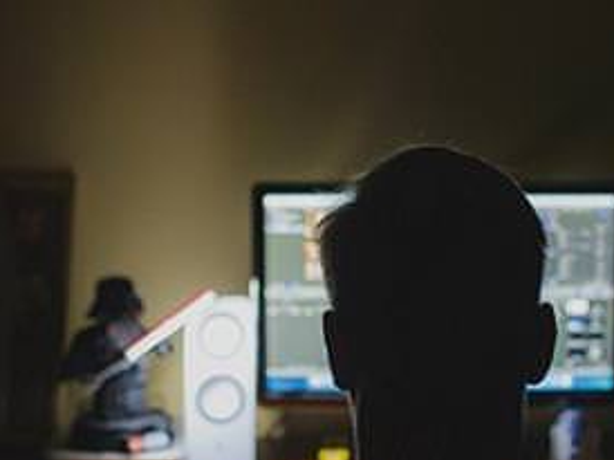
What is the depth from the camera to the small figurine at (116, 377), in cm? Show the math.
Opposite edges: (111, 274), (122, 453)
Real span across the view ≈ 29.3 cm
Span in pixels = √((122 − 111)² + (453 − 274)²) = 179 px
Focal length ≈ 1250 px
Depth = focal length × real span ÷ span in pixels = 1250 × 29.3 ÷ 179 = 204.6 cm
